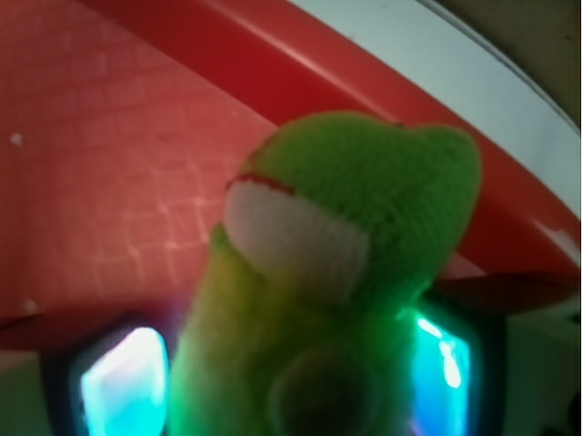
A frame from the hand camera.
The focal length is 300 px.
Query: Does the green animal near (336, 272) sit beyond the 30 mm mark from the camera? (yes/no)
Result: Yes.
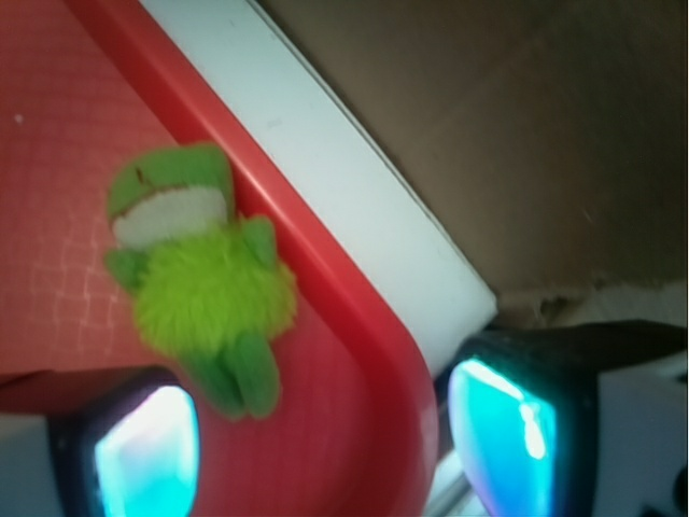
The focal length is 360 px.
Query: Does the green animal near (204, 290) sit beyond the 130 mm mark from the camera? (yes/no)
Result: No.
